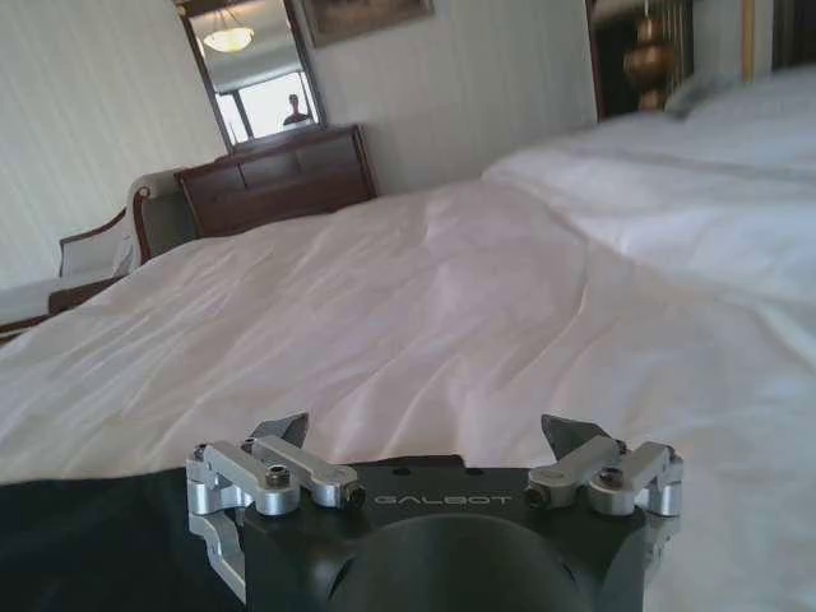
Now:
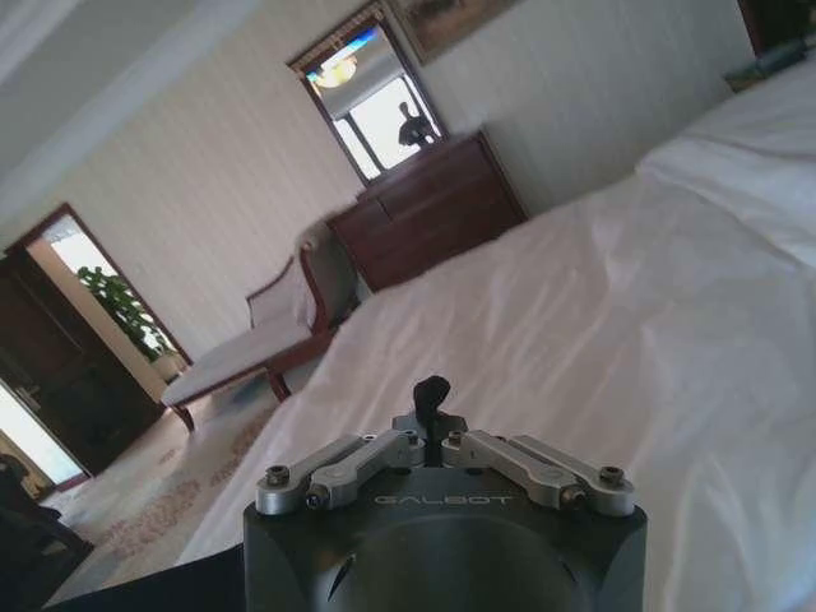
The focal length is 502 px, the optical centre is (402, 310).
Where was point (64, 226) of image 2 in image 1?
out of view
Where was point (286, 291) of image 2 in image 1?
[111, 242]
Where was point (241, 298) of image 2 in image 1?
[54, 241]
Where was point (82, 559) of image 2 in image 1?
out of view
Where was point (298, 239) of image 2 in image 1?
[137, 182]
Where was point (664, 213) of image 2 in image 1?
[491, 195]
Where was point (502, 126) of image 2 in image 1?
[379, 130]
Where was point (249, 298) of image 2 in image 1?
[63, 242]
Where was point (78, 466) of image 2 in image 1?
out of view
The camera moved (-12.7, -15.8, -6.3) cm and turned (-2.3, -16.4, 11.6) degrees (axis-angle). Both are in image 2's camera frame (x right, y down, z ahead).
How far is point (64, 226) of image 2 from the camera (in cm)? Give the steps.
In image 1: out of view, so can't triangulate
Estimated depth ≈ 439.5 cm
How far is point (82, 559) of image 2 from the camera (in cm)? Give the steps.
In image 1: out of view, so can't triangulate
Estimated depth ≈ 295.4 cm
